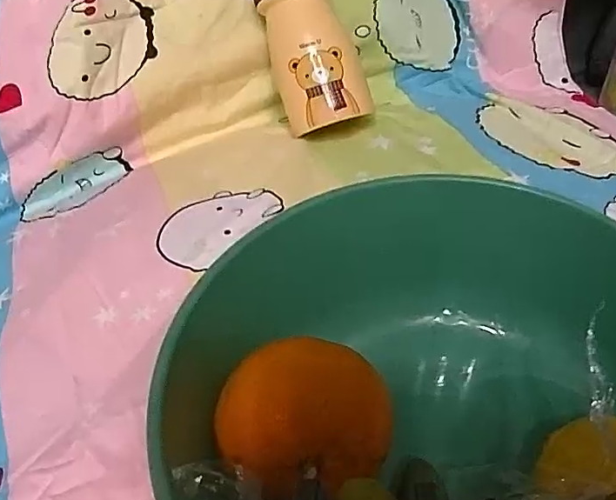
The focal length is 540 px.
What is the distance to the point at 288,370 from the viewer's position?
0.174m

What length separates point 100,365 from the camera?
10.31 inches

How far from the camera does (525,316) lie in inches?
9.41

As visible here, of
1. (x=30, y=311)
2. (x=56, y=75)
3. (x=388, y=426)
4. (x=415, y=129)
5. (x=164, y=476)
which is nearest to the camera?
(x=164, y=476)

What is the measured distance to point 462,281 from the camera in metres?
0.243

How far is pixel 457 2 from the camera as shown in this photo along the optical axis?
51.9cm

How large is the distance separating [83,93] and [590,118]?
0.493 m

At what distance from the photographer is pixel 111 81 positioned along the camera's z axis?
0.408 meters

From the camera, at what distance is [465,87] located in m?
0.535

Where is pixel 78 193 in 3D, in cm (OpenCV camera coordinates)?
(-19.2, -5.5, 42.1)

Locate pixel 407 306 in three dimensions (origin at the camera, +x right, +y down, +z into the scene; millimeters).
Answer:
(47, 26, 246)

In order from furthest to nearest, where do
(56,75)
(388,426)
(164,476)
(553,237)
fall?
(56,75)
(553,237)
(388,426)
(164,476)

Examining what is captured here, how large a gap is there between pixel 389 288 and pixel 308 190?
0.137m

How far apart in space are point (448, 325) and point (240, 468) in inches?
5.02

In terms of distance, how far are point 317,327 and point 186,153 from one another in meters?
0.261

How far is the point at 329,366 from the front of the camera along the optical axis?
0.177m

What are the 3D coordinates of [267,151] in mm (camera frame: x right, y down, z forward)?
(-33, -79, 420)

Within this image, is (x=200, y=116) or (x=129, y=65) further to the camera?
(x=200, y=116)

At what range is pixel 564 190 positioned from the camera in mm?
380

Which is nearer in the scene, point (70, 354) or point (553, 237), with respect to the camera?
point (553, 237)

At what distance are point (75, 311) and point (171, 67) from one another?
0.232 m

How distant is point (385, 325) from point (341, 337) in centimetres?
2.3
